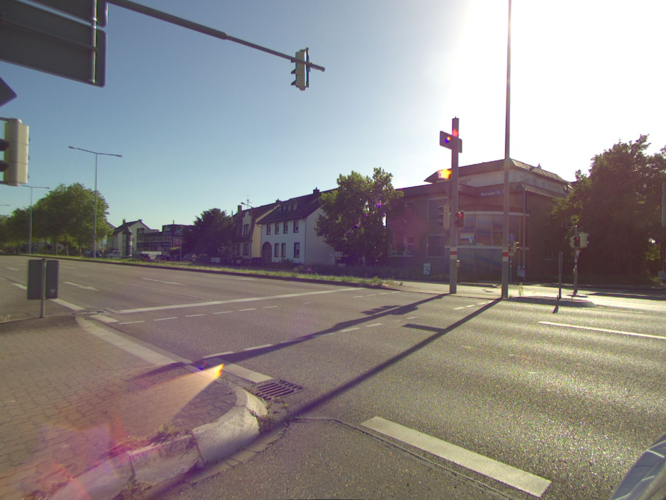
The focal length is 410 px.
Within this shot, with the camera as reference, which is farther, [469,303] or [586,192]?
[586,192]

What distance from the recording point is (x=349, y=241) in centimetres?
4450

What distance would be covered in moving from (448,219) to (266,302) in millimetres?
7520

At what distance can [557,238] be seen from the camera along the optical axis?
132ft

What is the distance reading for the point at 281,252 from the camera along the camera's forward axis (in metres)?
57.7

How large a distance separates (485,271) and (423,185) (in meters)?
11.6

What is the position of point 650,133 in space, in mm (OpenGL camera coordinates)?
(28546, 10129, -37440)

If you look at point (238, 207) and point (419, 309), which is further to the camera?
point (238, 207)

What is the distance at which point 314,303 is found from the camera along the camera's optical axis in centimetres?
1137

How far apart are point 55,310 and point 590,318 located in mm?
12373

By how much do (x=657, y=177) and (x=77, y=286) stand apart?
4240 centimetres

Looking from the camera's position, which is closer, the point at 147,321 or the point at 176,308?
the point at 147,321

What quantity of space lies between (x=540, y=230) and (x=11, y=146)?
1826 inches

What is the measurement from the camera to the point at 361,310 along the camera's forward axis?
10207mm

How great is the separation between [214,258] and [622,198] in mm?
52975

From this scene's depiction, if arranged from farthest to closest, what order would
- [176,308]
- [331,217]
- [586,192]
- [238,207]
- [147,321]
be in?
[238,207] → [331,217] → [586,192] → [176,308] → [147,321]

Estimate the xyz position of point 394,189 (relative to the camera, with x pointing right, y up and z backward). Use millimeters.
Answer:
(6582, 6219, -44189)

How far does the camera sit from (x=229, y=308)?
10.3 m

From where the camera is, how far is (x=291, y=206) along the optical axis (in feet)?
190

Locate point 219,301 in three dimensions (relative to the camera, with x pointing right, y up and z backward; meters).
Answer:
(-3.23, -1.40, -11.70)

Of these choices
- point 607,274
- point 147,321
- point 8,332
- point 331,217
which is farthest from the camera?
point 331,217

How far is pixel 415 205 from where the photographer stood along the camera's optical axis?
151ft

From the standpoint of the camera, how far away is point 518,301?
471 inches
